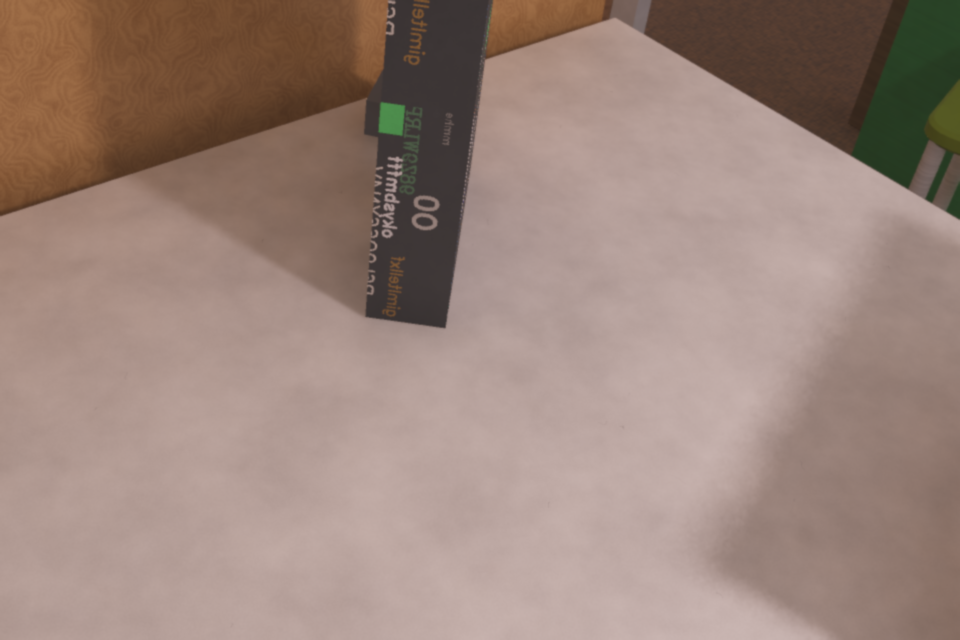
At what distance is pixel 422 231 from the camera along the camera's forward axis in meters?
0.729

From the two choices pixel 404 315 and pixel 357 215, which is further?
pixel 357 215

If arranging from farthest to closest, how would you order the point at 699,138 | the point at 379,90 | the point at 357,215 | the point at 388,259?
the point at 699,138, the point at 379,90, the point at 357,215, the point at 388,259

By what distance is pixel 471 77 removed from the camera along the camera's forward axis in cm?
65.9

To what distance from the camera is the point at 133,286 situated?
0.774m

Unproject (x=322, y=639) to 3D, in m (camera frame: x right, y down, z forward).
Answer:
(-0.078, 0.157, 0.592)

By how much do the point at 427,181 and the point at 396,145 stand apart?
2.9 centimetres

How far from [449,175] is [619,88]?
0.389 m

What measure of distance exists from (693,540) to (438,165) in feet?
0.844

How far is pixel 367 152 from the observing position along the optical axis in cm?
92.3

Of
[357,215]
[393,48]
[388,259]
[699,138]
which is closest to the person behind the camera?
[393,48]

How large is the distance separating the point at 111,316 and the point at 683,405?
0.361 metres

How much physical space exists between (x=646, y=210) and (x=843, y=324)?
0.170 meters

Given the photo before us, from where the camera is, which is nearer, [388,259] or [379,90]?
[388,259]

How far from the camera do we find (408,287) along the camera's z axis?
75.8 cm

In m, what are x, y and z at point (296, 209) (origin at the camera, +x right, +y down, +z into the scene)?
(-0.131, -0.079, 0.857)

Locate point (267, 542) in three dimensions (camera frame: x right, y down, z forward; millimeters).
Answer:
(-112, 117, 633)

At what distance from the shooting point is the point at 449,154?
0.692 m

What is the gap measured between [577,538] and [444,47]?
0.277 m

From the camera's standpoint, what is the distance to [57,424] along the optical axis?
67.8cm

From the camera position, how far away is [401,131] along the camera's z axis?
0.685 m

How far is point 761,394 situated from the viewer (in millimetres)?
766

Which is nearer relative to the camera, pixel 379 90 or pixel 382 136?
pixel 382 136
